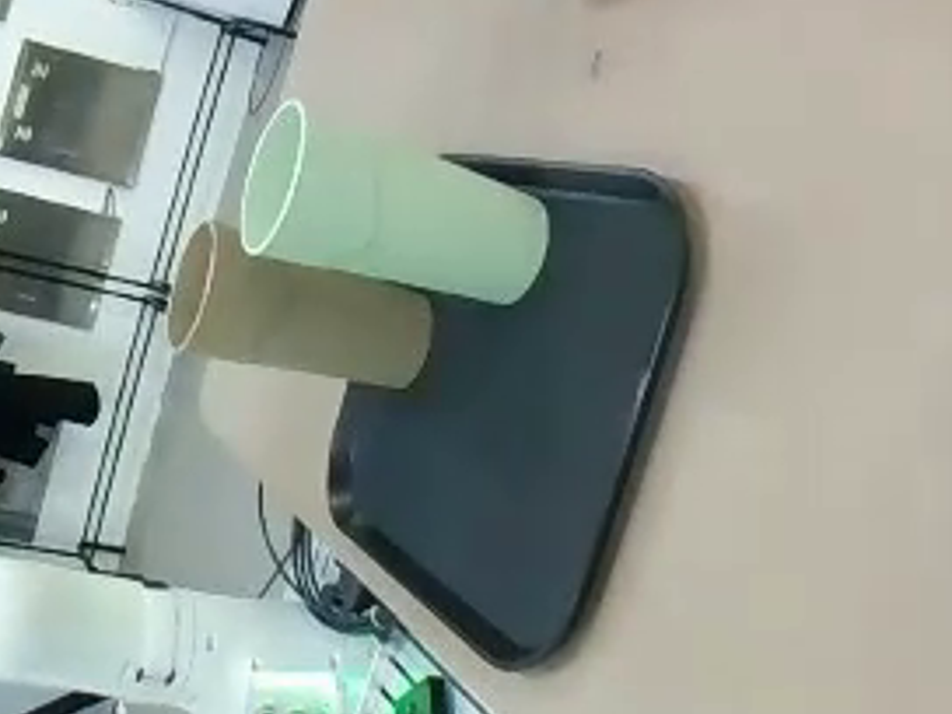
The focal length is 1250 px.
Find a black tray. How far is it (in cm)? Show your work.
Pixel: (477, 481)
Endpoints: (435, 613), (576, 166)
Size in pixels = √((576 − 435)² + (613 − 166)²) = 469 px
Real size ≈ 26.5 cm
Depth = focal length × real size ÷ size in pixels = 1250 × 26.5 ÷ 469 = 70.6 cm
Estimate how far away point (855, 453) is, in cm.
45.4
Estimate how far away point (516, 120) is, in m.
0.756
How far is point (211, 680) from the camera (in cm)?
111.9
